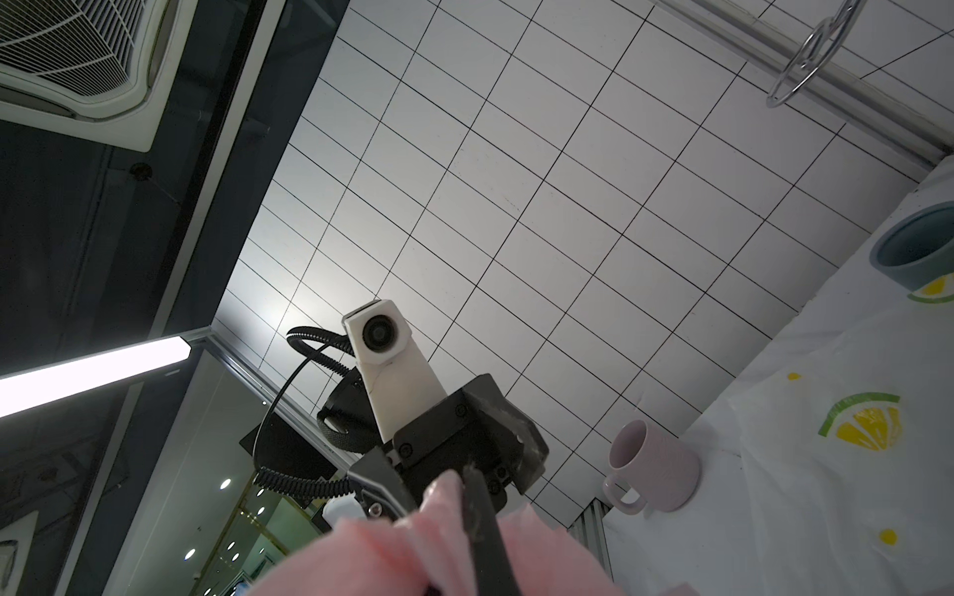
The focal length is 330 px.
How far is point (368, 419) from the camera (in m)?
0.268
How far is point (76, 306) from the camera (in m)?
1.811
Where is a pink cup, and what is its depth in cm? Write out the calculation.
Location: (651, 458)
Endpoints: (633, 514), (668, 432)
Apparent span = √((668 - 633)² + (514 - 432)²) = 89 px
True span ≈ 14.5 cm
Depth = focal length × true span / apparent span = 330 × 14.5 / 89 = 53.8 cm
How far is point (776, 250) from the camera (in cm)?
55.0
